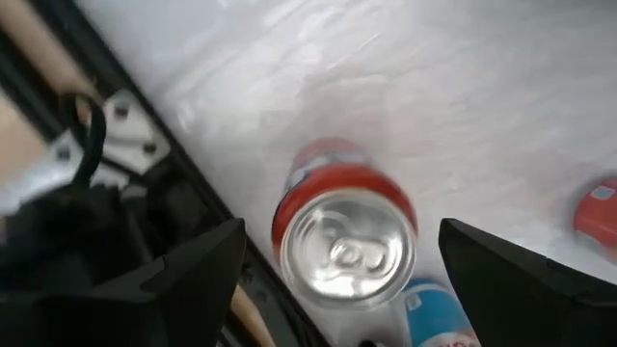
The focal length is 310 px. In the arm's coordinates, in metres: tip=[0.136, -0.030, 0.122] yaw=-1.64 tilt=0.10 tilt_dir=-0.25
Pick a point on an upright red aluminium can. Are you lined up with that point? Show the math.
Upright red aluminium can: at (343, 236)
Where the gripper would land: (337, 221)
Error right in the picture ≈ 0.002 m
Error up in the picture ≈ -0.006 m
Picture right, in the arm's axes = (cos(yaw), sin(yaw)) = (cos(-1.64), sin(-1.64)) = (-0.069, -0.998)
Picture up, in the arm's axes = (-sin(yaw), cos(yaw)) = (0.998, -0.069)
Move = error right × picture right + error up × picture up = 0.002 × (-0.069, -0.998) + (-0.006) × (0.998, -0.069) = (-0.006, -0.002) m
Target = tip + move = (0.136, -0.030) + (-0.006, -0.002) = (0.130, -0.032) m
Length of the move = √((-0.006)² + (-0.002)²) = 0.006 m
Lined up (within 0.02 m)? 0.006 < 0.02, so yes
